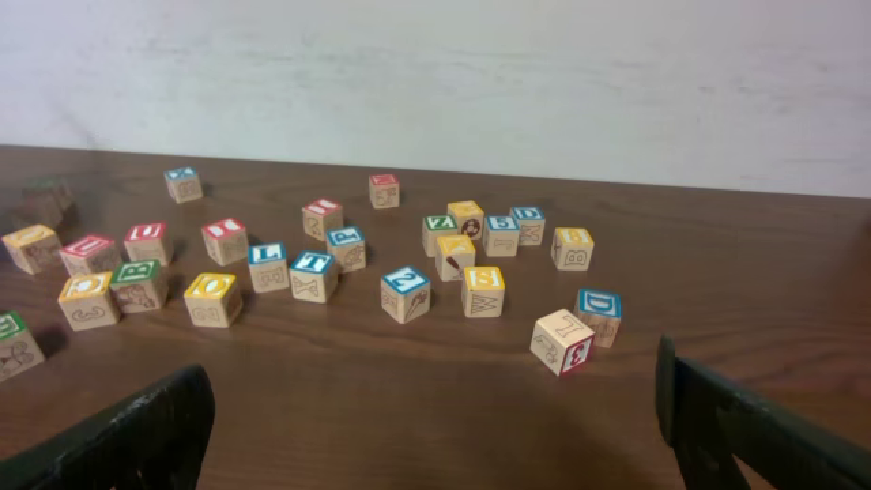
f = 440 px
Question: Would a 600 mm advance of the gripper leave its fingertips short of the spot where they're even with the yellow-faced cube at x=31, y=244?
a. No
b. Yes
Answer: a

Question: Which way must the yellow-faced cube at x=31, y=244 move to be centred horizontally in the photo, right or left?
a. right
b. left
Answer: a

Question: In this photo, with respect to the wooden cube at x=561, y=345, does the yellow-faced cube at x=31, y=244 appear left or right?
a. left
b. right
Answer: a

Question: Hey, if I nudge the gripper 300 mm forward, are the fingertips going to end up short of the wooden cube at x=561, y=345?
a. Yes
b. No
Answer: b

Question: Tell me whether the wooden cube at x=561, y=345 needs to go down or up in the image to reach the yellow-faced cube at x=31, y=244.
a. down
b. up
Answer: b

